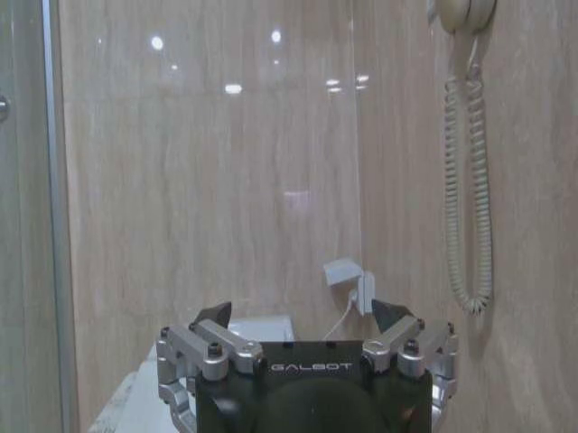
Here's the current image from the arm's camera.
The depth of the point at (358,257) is 103.2cm.
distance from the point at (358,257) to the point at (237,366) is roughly 93.7cm
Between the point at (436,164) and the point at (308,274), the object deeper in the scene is the point at (308,274).
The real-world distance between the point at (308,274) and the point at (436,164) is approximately 58.5cm.
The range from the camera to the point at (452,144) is 40.7cm.
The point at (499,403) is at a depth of 37.5cm.
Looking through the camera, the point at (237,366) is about 13.3cm away.
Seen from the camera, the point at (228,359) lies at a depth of 13.4cm.
